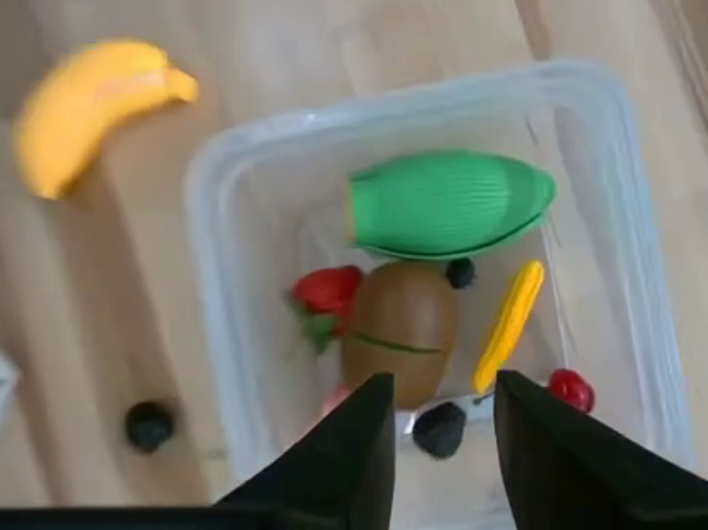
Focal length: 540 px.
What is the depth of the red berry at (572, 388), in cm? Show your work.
Real size ≈ 2.1 cm
Edges: (552, 377), (594, 401)
Apparent size = √((594 - 552)² + (401 - 377)²) = 48 px
Depth = focal length · real size / apparent size = 540 · 2.1 / 48 = 23.6 cm
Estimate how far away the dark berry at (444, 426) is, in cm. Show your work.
Real size ≈ 2.6 cm
Edges: (422, 449), (461, 410)
Apparent size = √((461 - 422)² + (449 - 410)²) = 55 px
Depth = focal length · real size / apparent size = 540 · 2.6 / 55 = 25.5 cm
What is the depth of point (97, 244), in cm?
27.7
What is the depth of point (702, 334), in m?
0.25
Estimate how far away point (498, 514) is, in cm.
26.3
